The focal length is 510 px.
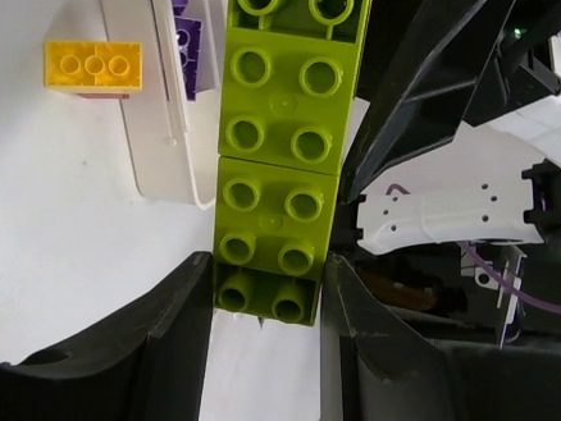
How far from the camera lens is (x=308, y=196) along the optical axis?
5.20 inches

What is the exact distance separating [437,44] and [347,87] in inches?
1.82

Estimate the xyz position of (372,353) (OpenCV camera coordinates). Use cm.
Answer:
(1.4, 2.1, 7.5)

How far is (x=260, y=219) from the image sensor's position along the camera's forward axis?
0.136m

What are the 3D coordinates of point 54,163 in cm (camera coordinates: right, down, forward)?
(-15.4, -3.2, 34.2)

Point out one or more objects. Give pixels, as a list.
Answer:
- smaller tray (142, 65)

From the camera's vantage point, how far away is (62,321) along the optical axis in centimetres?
34.9

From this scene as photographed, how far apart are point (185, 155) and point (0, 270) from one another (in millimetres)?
154

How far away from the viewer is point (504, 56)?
0.277 m

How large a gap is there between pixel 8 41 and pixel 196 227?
26.3 centimetres

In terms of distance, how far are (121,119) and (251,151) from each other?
0.309m

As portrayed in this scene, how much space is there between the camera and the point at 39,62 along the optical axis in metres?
0.328

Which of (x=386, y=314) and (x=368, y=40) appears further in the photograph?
(x=368, y=40)

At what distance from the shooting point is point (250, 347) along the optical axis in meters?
0.649

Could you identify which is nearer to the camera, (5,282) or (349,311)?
(349,311)

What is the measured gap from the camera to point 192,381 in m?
0.121

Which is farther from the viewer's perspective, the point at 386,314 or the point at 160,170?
the point at 160,170

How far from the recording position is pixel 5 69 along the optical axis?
0.997 ft
